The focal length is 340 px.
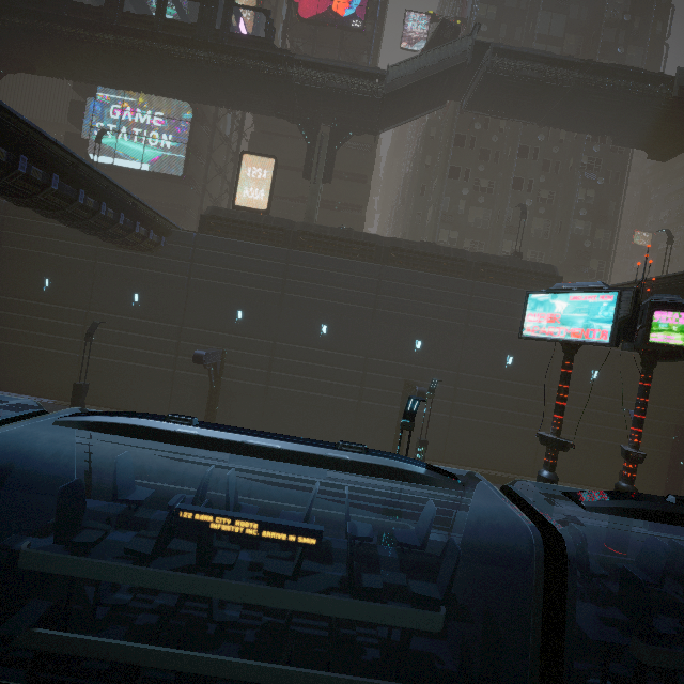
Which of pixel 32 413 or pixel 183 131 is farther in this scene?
pixel 183 131

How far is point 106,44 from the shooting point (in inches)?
885

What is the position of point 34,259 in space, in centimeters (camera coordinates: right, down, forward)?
(-1934, -521, 2153)

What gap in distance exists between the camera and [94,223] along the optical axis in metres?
16.2

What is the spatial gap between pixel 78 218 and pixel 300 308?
38.6 ft

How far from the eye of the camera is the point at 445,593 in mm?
4742

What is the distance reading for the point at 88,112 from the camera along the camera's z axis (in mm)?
31797

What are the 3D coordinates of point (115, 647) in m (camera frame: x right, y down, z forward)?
(-2.90, 3.92, 4.39)

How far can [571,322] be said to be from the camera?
9688 millimetres

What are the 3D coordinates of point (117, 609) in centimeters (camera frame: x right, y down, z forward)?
(-408, 486, 620)

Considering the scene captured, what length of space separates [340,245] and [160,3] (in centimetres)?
1922

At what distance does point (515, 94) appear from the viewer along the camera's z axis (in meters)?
24.6

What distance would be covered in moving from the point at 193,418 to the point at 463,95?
3179 centimetres

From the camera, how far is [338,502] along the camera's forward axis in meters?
14.4

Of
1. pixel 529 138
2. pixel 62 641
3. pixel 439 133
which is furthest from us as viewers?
pixel 439 133

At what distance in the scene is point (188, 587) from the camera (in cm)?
443

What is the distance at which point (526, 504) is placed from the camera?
569cm

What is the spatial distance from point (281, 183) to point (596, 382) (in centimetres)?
3016

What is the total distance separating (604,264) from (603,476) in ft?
71.0

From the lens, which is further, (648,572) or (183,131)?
(183,131)

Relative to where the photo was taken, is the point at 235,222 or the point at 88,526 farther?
the point at 235,222

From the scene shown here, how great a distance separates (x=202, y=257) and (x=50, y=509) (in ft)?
58.9

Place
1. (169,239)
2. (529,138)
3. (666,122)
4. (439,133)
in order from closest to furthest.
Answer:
(169,239)
(666,122)
(529,138)
(439,133)
